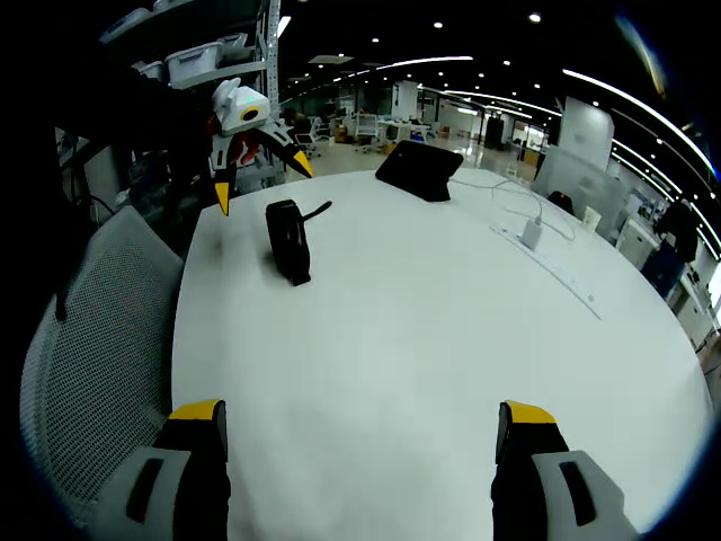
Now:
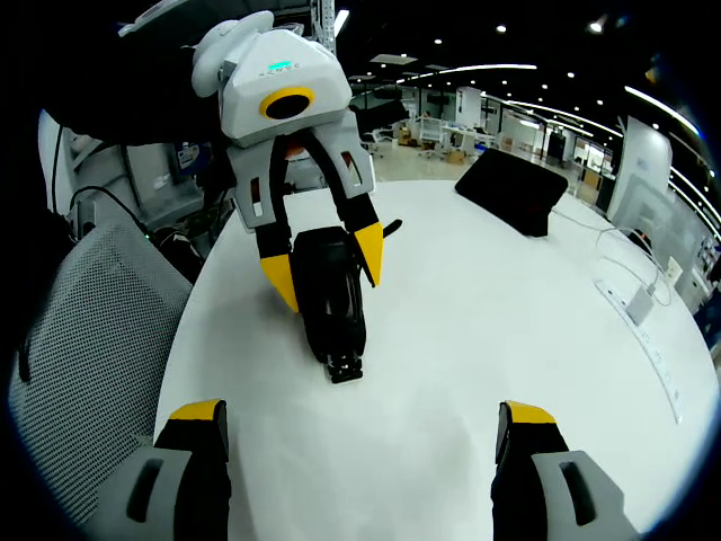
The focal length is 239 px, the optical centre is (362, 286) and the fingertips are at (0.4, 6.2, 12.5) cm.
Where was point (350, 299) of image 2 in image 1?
[300, 235]
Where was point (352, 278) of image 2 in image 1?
[300, 223]
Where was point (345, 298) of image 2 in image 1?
[297, 234]
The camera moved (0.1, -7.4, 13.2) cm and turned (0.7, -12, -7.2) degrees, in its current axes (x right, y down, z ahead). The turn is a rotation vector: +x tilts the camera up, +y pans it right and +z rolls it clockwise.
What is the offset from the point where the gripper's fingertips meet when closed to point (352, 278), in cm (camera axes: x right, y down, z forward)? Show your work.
In image 1: (300, 223)
Lens distortion: too large to triangulate
Depth ≈ 15.9 cm
Right of the camera = (x − centre x) × depth ÷ focal length = (352 − 362) × 15.9 ÷ 239 = -0.7 cm
Down from the camera = (y − centre y) × depth ÷ focal length = (278 − 286) × 15.9 ÷ 239 = -0.5 cm
From the fingertips = (right, down, depth) − fingertips = (-0.7, -0.5, 15.9) − (0.4, 6.2, 12.5) = (-1.1, -6.7, 3.4) cm
Is that point where the fingertips would close? no
